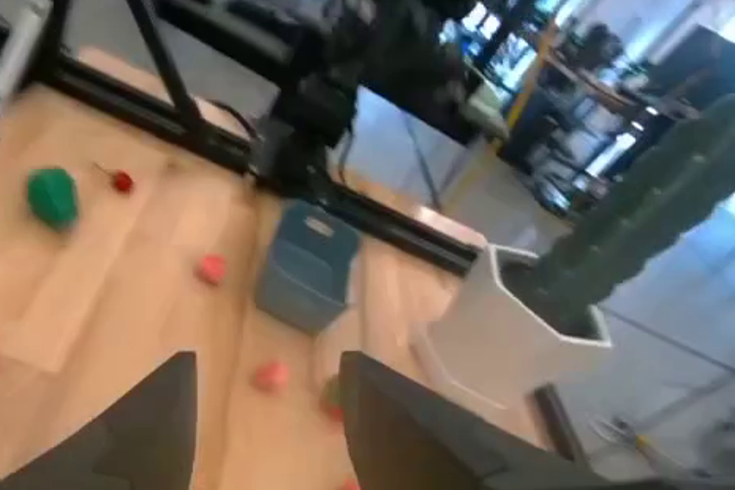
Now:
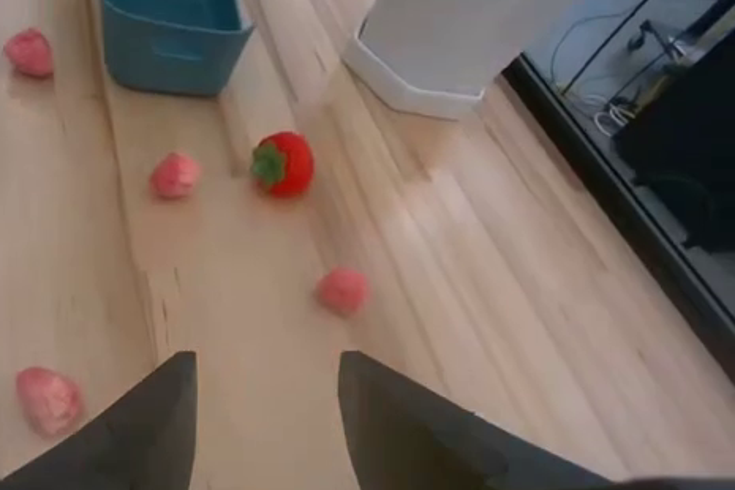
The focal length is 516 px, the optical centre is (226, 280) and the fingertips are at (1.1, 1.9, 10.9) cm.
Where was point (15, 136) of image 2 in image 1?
[185, 312]
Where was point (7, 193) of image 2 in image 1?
[168, 343]
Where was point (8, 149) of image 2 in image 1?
[178, 318]
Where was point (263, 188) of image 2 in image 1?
[324, 406]
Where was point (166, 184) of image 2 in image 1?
[263, 377]
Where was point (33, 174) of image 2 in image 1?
[187, 339]
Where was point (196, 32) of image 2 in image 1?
[315, 294]
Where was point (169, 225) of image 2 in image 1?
[256, 404]
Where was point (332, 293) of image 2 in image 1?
out of view
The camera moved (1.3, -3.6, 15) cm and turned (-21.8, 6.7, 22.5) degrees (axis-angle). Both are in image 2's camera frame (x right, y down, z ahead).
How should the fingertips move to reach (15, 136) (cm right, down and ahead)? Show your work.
Match in image 1: (185, 312)
Lens distortion: small
Corrected for the turn = (185, 312) rotated by (21.8, -6.7, -22.5) degrees = (98, 141)
Shift in x = 98 - 15 = 83 px
Pixels from centre = 98 - 226 = -128 px
Depth = (focal length * move right - pixels from centre * move ahead) / shift = (516 * 1.3 - (-128) * 15) / 83 = (670.8 - (-1920)) / 83 = 2590.8 / 83 = 31.2 cm
Right of the camera = (x - centre x) * depth / focal length = (15 - 226) * 31.2 / 516 = -12.8 cm
Down from the camera = (y - centre y) * depth / focal length = (136 - 280) * 31.2 / 516 = -8.7 cm
Offset = (right, down, depth) - fingertips = (-12.8, -8.7, 31.2) - (1.1, 1.9, 10.9) = (-13.9, -10.6, 20.3) cm
If I closed now, would that point be between the fingertips? no
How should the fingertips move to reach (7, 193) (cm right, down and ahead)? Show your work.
Match in image 1: (168, 343)
Lens distortion: small
Corrected for the turn = (168, 343) rotated by (21.8, -6.7, -22.5) degrees = (96, 178)
Shift in x = 96 - 7 = 89 px
Pixels from centre = 96 - 226 = -130 px
Depth = (focal length * move right - pixels from centre * move ahead) / shift = (516 * 1.3 - (-130) * 15) / 89 = (670.8 - (-1950)) / 89 = 2620.8 / 89 = 29.4 cm
Right of the camera = (x - centre x) * depth / focal length = (7 - 226) * 29.4 / 516 = -12.5 cm
Down from the camera = (y - centre y) * depth / focal length = (193 - 280) * 29.4 / 516 = -5.0 cm
Offset = (right, down, depth) - fingertips = (-12.5, -5.0, 29.4) - (1.1, 1.9, 10.9) = (-13.6, -6.9, 18.5) cm
If I closed now, would that point be between the fingertips? no
